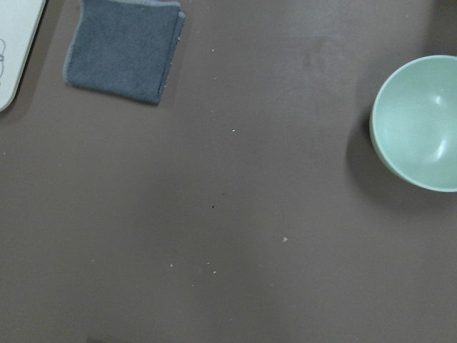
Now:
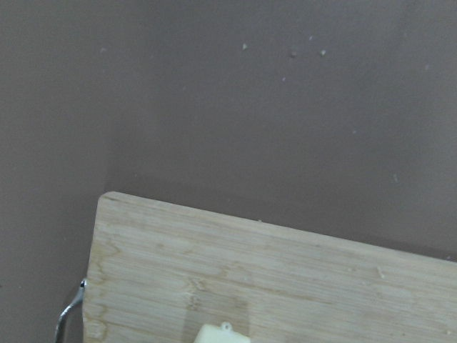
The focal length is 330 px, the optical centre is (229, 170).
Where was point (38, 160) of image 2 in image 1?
[47, 321]
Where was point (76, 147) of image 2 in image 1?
[69, 315]
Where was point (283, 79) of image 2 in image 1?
[191, 285]
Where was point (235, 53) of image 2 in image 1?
[165, 268]
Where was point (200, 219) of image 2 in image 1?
out of view
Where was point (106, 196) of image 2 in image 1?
out of view
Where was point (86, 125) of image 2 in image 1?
[77, 302]
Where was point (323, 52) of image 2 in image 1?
[213, 271]
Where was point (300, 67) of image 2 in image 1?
[200, 278]
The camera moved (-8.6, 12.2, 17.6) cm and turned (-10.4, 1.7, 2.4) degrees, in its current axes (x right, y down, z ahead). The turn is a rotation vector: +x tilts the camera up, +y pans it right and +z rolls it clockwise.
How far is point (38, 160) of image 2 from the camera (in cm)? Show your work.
In image 1: (47, 321)
Lens distortion: small
With the camera's turn undone = (47, 321) rotated by (10.4, -1.7, -2.4) degrees = (51, 262)
Disparity in y = 262 - 160 = 102 px
Pixels from centre = 262 - 170 = 92 px
Depth = (focal length * move down - pixels from centre * move ahead) / disparity = (330 * 12.2 - 92 * 17.6) / 102 = (4026 - 1619.2) / 102 = 2406.8 / 102 = 23.6 cm
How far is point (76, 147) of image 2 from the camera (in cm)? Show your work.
In image 1: (69, 315)
Lens distortion: small
With the camera's turn undone = (69, 315) rotated by (10.4, -1.7, -2.4) degrees = (72, 256)
Disparity in y = 256 - 147 = 109 px
Pixels from centre = 256 - 170 = 86 px
Depth = (focal length * move down - pixels from centre * move ahead) / disparity = (330 * 12.2 - 86 * 17.6) / 109 = (4026 - 1513.6) / 109 = 2512.4 / 109 = 23.0 cm
